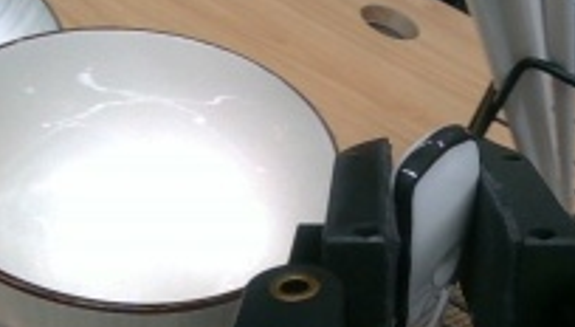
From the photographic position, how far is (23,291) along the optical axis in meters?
0.137

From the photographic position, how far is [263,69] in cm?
21.9

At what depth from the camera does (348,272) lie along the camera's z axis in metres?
0.075

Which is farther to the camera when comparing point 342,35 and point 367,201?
point 342,35

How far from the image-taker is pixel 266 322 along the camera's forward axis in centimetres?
6.5

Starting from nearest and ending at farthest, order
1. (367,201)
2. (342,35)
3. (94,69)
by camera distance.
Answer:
1. (367,201)
2. (94,69)
3. (342,35)

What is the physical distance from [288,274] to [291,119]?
0.449 feet

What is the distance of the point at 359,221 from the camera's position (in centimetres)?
7.8

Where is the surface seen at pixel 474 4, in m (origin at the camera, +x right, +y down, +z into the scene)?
(0.045, -0.038, 0.141)

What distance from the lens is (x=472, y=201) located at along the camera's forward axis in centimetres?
9.3

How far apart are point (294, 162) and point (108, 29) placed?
0.257 feet

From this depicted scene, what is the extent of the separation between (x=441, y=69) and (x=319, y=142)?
27.4 cm

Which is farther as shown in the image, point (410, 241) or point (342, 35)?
point (342, 35)

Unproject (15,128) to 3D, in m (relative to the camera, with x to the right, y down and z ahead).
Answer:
(-0.077, -0.010, 0.187)

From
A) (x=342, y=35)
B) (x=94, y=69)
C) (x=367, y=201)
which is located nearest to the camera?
(x=367, y=201)

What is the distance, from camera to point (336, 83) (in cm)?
39.6

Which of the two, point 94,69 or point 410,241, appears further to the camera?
point 94,69

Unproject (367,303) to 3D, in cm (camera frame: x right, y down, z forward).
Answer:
(1.0, 1.7, 7.5)

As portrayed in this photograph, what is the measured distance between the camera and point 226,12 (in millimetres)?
422

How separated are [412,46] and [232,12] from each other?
138 mm

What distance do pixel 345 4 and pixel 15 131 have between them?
34.0 centimetres

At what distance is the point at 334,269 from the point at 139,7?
35.5 centimetres

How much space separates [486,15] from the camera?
0.144 meters
